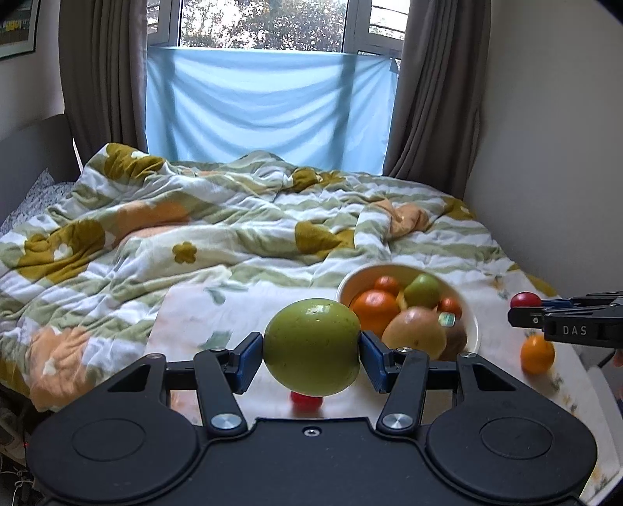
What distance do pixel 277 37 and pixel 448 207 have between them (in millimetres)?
1135

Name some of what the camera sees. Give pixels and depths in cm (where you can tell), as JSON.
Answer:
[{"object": "loose orange", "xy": [537, 354], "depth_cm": 28.6}, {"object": "green apple", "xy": [312, 345], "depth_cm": 12.6}, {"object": "rumpled floral duvet", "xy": [175, 234], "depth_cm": 69.5}, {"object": "wall", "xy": [565, 156]}]

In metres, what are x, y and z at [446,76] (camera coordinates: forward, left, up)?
(1.038, -0.638, 0.926)

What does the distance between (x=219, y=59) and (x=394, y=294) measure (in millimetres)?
1361

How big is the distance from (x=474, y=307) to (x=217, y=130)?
1.384m

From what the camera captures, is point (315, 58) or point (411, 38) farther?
point (315, 58)

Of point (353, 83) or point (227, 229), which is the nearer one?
point (227, 229)

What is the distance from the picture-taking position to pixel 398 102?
1.166m

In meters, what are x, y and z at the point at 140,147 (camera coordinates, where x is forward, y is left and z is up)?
(1.130, 0.831, 0.600)

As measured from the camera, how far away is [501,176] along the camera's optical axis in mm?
1017

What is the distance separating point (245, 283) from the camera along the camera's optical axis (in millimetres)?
646

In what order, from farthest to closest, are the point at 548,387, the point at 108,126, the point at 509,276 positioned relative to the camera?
the point at 108,126 → the point at 509,276 → the point at 548,387

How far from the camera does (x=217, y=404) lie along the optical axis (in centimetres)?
6.8

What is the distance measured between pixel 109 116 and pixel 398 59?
4.689 feet

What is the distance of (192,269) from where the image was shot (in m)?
0.662

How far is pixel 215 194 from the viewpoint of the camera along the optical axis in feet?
2.761

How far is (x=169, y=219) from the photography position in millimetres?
766

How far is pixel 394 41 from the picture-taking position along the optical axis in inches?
42.15
